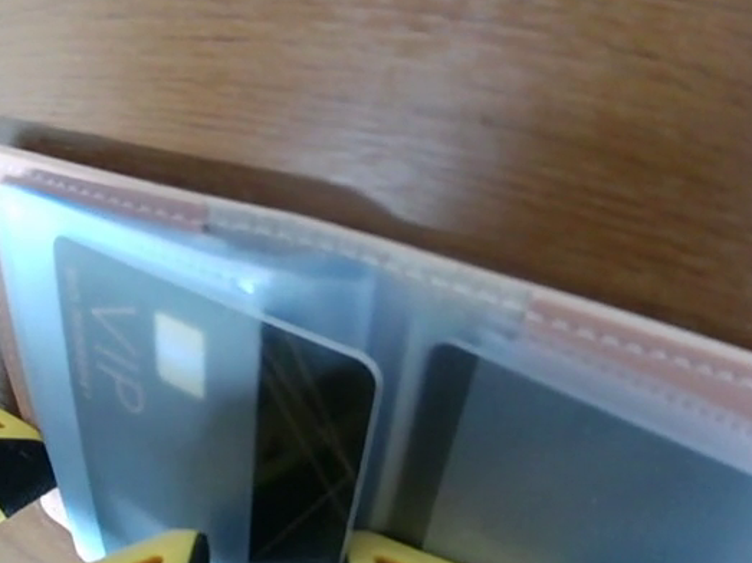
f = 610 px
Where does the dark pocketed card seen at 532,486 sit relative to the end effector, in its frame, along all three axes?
Move 2.6 centimetres to the right, 3.0 centimetres up and 1.5 centimetres back.
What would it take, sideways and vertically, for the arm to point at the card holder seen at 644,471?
3.8 centimetres to the right and 3.6 centimetres up in the gripper's own frame.
